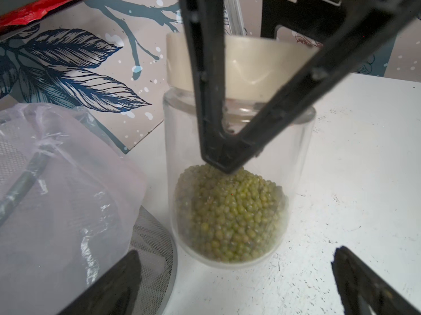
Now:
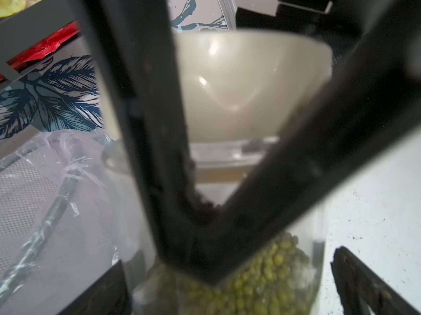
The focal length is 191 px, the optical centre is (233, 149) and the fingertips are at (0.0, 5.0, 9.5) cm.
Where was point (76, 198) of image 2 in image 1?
[46, 175]
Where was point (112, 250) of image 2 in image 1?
[82, 233]
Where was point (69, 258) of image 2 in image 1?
[32, 237]
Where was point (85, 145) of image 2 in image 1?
[62, 121]
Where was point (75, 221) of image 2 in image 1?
[43, 199]
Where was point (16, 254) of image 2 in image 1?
out of view
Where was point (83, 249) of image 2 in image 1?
[49, 229]
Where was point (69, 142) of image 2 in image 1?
[45, 116]
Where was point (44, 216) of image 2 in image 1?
[7, 190]
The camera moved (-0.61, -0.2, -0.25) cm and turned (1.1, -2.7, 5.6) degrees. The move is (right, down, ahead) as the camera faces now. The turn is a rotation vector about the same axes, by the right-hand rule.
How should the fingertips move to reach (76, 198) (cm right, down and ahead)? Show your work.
Match in image 1: (46, 175)
Lens distortion: small
Without the rotation = (46, 175) rotated by (-1.1, 2.7, -5.6) degrees = (66, 195)
Parallax in x = 66 − 76 = -10 px
Pixels from centre = 66 − 233 = -167 px
Depth = (focal length × move right − pixels from centre × move ahead) / parallax = (191 × (-0.61) − (-167) × (-0.25)) / (-10) = (-116.51 − 41.75) / (-10) = -158.26 / (-10) = 15.8 cm
Right of the camera ≈ -13.0 cm
Down from the camera ≈ 3.8 cm
Offset = (right, down, depth) − fingertips = (-13.0, 3.8, 15.8) − (0.0, 5.0, 9.5) = (-13.0, -1.2, 6.3) cm
Between the fingers? no
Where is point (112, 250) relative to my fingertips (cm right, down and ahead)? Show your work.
Match in image 1: (82, 233)
Lens distortion: small
Without the rotation = (82, 233) rotated by (-1.1, 2.7, -5.6) degrees = (104, 248)
Parallax in x = 104 − 112 = -8 px, too small to triangulate
Depth ≈ 17.4 cm
Right of the camera ≈ -11.0 cm
Down from the camera ≈ 8.6 cm
Offset = (right, down, depth) − fingertips = (-11.0, 8.6, 17.4) − (0.0, 5.0, 9.5) = (-11.0, 3.6, 7.9) cm
Between the fingers? no
